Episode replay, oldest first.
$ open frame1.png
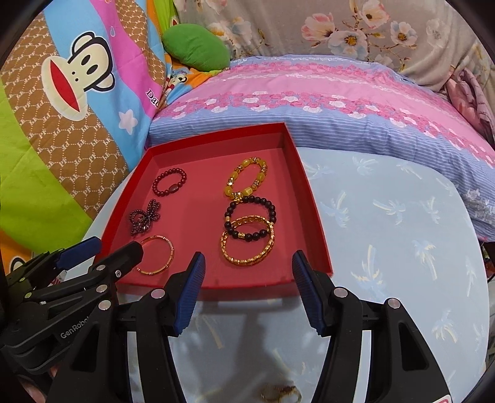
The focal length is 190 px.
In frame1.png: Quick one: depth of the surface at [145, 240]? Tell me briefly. About 22.6 cm.
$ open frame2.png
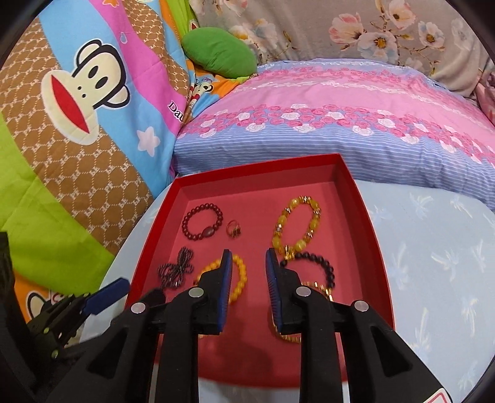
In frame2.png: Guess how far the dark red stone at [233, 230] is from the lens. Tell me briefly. Roughly 24.2 cm.
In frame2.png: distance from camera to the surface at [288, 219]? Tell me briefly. The depth is 23.3 cm.
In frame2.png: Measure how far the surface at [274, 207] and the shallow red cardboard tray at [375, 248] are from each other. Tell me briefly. Close to 14.3 cm.
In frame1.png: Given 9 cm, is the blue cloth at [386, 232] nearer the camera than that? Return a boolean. False
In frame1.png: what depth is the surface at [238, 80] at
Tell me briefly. It's about 54.1 cm away.
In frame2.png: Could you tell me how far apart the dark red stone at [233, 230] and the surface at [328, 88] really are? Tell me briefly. 47.3 cm or so.
